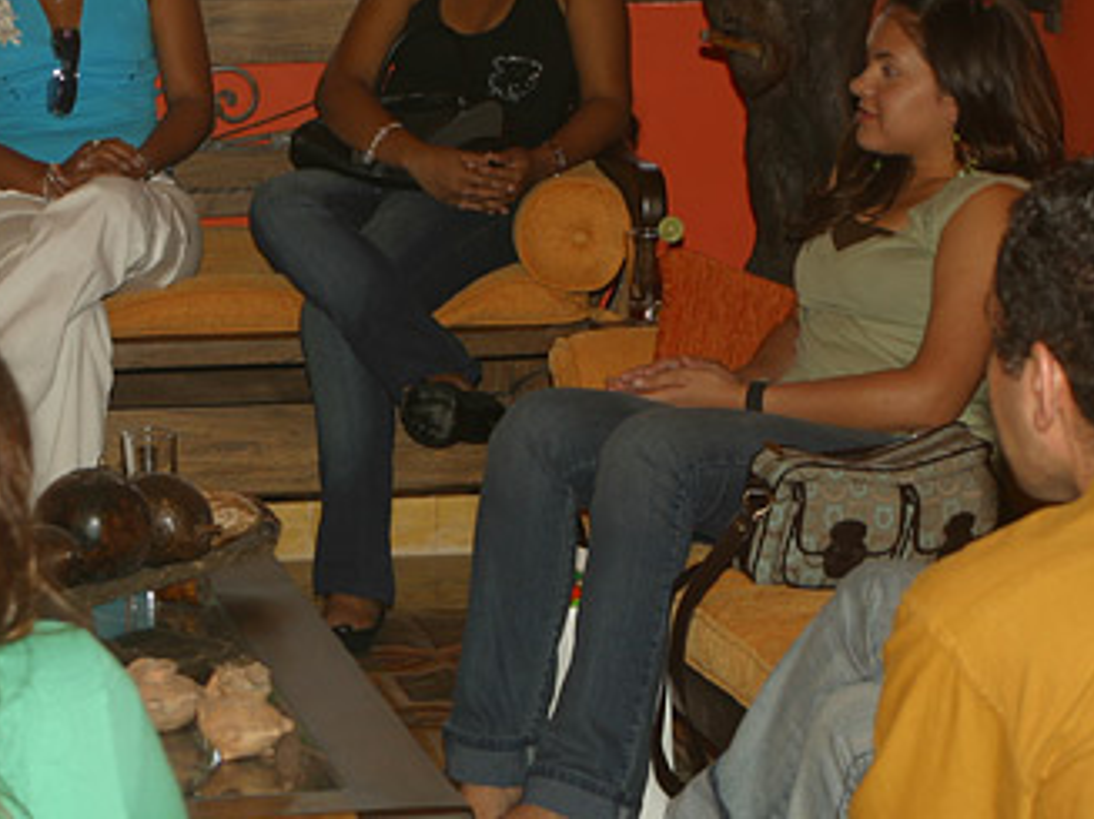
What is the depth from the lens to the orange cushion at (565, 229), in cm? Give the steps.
Opposite edges: (588, 164), (588, 293)
Physical size across the view ≈ 20.8 cm
Size in pixels = 293 - 164 = 129 px
Focal length ≈ 2740 px
Distance from the camera = focal length × physical size / size in pixels = 2740 × 20.8 / 129 = 441.8 cm
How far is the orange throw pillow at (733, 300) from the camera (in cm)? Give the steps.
Opposite edges: (660, 307), (795, 307)
Physical size across the view ≈ 19.5 cm
Size in pixels = 795 - 660 = 135 px
Distance from the camera = focal length × physical size / size in pixels = 2740 × 19.5 / 135 = 395.8 cm
